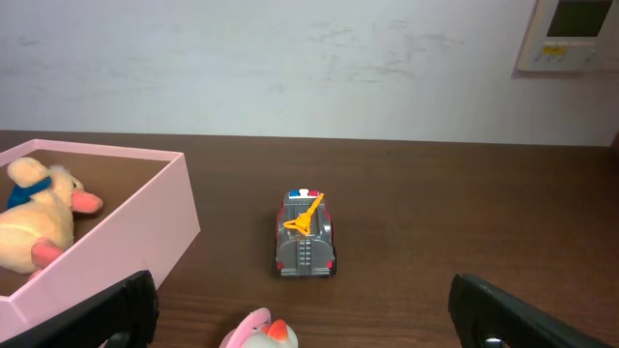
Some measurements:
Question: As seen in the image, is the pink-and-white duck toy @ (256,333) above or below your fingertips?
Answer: below

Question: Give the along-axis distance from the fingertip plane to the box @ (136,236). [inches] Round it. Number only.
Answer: 6

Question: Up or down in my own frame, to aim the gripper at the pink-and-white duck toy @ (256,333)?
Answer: down

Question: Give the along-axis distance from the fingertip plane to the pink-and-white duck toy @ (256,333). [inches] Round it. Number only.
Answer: 3

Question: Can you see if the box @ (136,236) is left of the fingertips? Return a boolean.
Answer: true

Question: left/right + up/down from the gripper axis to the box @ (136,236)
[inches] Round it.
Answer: left: 6, down: 3

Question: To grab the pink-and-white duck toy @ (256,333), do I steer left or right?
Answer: left

